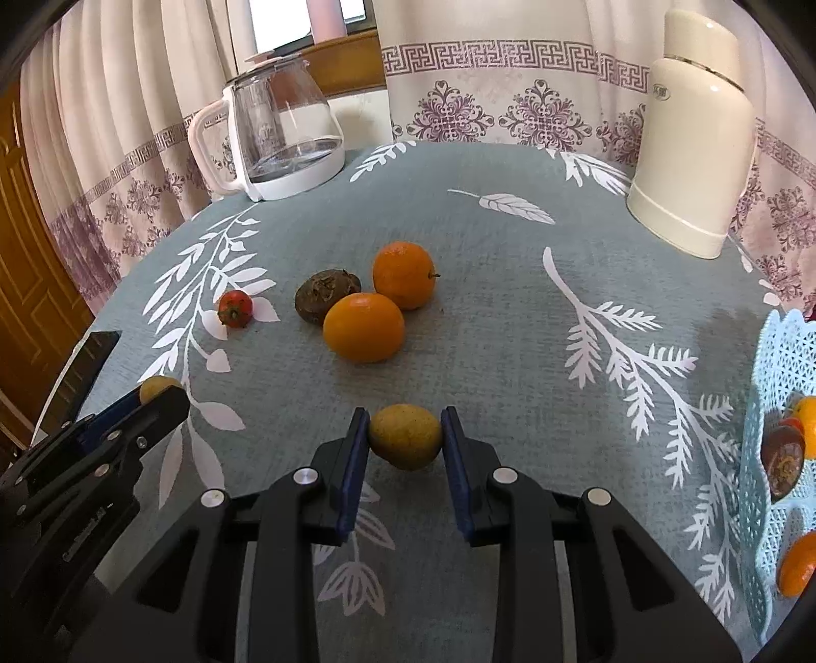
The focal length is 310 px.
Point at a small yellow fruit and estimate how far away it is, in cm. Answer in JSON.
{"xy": [403, 433], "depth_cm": 10.5}
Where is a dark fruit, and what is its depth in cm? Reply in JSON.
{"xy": [324, 288], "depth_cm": 18.0}
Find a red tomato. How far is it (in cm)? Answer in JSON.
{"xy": [233, 305], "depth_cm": 19.0}
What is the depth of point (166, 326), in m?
0.216
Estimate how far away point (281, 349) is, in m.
0.182
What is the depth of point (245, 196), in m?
0.391
